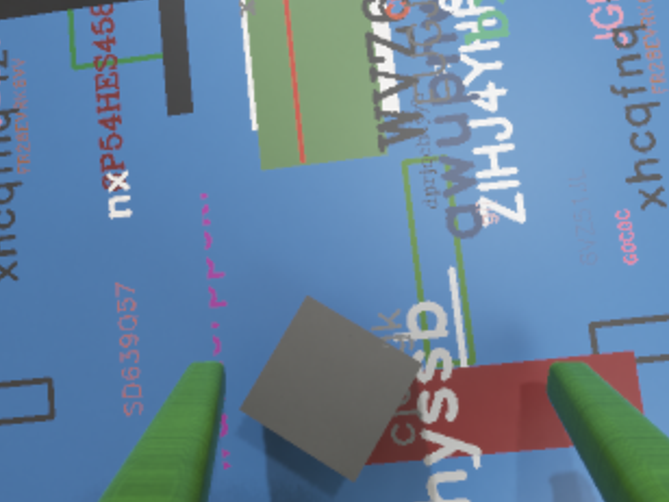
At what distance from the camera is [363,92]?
152 mm

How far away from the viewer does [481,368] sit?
0.144 meters

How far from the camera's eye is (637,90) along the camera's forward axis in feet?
0.490

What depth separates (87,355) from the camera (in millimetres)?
148

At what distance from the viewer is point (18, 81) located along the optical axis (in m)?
0.156

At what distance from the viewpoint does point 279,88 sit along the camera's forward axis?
0.153m

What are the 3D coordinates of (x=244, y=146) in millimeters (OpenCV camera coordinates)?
(-19, -22, 152)

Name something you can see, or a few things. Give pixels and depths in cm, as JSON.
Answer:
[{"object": "cube", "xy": [331, 387], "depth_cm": 12.2}, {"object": "book", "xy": [476, 229], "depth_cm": 14.7}]

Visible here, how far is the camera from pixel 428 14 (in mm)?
153

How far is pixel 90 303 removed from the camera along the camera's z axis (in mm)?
150
